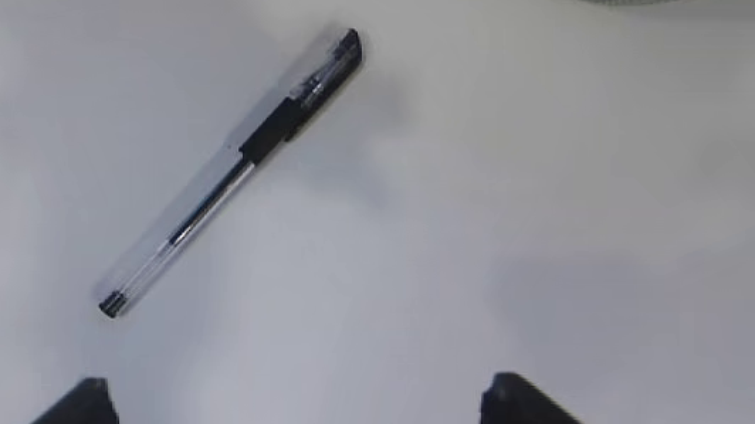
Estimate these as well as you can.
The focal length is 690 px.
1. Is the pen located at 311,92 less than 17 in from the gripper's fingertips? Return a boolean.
True
